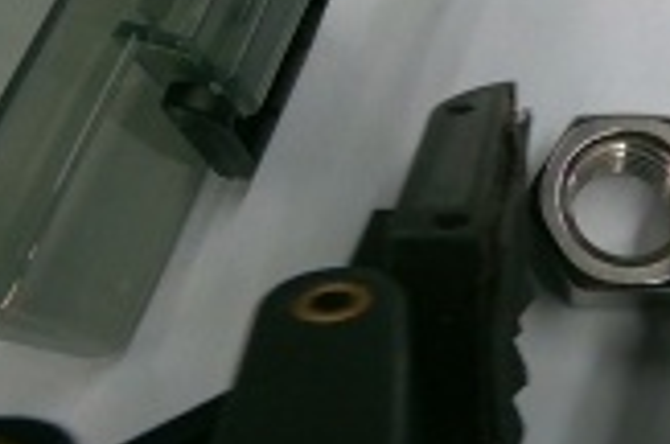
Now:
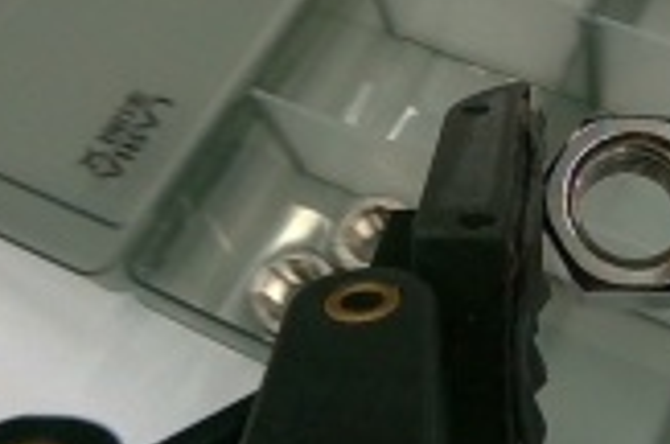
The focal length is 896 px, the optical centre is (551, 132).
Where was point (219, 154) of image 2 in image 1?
out of view
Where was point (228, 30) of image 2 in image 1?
out of view
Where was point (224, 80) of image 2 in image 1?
out of view
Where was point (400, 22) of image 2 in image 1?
out of view
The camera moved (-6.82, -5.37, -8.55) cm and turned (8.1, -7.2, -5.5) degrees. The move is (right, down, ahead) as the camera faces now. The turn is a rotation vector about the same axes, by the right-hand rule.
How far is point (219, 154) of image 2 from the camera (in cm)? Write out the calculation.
Match in image 1: out of view, so can't triangulate
Depth ≈ 20.7 cm
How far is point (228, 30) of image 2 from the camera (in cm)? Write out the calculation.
Match in image 1: out of view, so can't triangulate
Depth ≈ 26.0 cm
